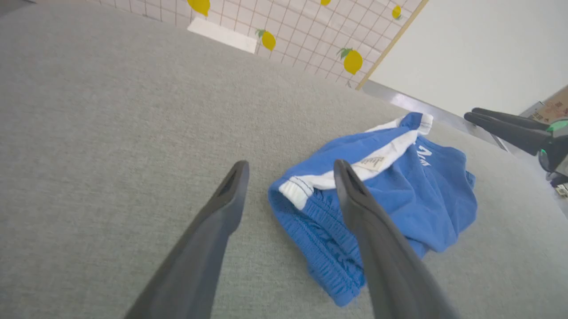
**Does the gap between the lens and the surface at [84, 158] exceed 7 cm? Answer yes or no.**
yes

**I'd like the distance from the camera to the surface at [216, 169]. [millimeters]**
191 mm

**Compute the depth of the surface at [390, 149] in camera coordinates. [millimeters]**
245 mm

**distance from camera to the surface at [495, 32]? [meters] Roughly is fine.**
0.90 m

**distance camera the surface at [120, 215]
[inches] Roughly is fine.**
6 in

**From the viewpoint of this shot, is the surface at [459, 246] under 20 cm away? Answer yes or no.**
no

